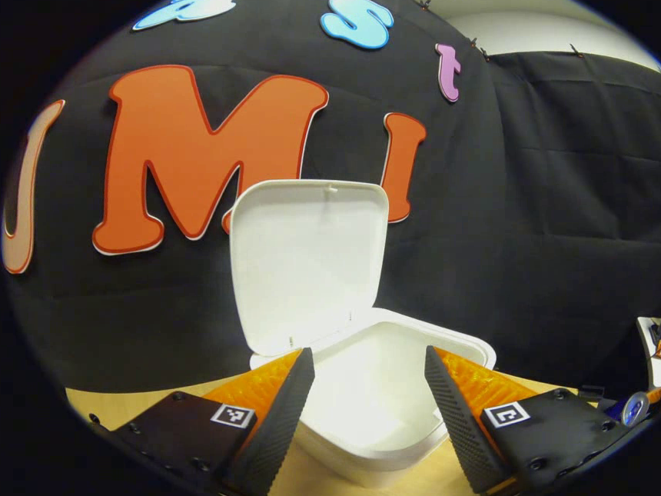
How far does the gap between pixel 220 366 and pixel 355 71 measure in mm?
780

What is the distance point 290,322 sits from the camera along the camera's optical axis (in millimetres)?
254

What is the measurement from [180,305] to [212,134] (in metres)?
0.324

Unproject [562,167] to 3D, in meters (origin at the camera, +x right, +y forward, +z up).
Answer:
(0.762, 0.505, 0.316)

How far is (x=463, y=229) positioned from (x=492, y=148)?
37.4cm

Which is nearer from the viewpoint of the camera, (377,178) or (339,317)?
(339,317)

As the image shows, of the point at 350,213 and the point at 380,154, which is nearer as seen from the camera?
the point at 350,213

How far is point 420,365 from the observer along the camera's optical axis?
0.274 metres

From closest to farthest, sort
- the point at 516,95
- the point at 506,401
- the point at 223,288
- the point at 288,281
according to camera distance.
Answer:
the point at 506,401 → the point at 288,281 → the point at 223,288 → the point at 516,95

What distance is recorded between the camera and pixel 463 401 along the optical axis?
70 mm

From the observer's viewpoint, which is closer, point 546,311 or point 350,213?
point 350,213

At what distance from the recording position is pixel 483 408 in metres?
0.058

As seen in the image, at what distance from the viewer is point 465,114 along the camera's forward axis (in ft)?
2.171

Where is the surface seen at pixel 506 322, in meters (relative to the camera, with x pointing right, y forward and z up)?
(0.652, 0.719, -0.331)

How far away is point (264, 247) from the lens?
0.709 feet

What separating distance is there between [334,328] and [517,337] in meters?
0.851

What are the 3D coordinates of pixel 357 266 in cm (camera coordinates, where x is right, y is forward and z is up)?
(3.3, 30.2, -2.6)

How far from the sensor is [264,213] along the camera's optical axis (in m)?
0.205

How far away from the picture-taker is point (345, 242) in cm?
28.0

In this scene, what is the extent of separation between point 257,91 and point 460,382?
47.6 cm

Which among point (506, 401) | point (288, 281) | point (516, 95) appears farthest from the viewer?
point (516, 95)

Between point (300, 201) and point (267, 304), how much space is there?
0.384 feet

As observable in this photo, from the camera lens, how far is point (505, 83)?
1.921 feet
